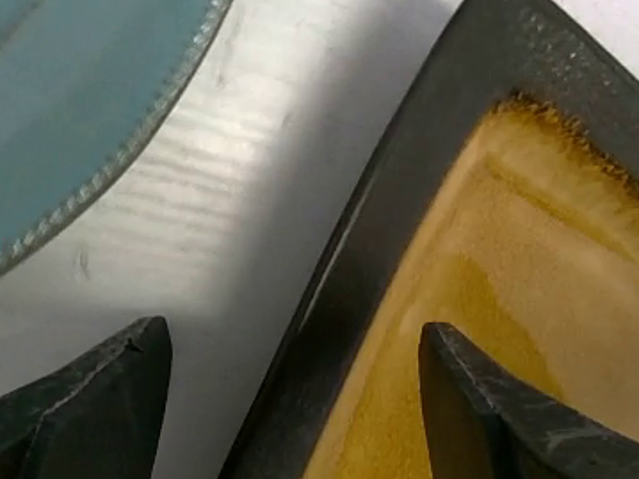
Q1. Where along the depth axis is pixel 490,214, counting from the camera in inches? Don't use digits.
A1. Seven inches

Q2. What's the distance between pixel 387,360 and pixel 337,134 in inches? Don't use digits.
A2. Two inches

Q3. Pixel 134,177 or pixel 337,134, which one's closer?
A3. Pixel 134,177

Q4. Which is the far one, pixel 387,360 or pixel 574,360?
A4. Pixel 574,360

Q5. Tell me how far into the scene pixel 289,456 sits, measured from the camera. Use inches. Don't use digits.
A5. Six inches

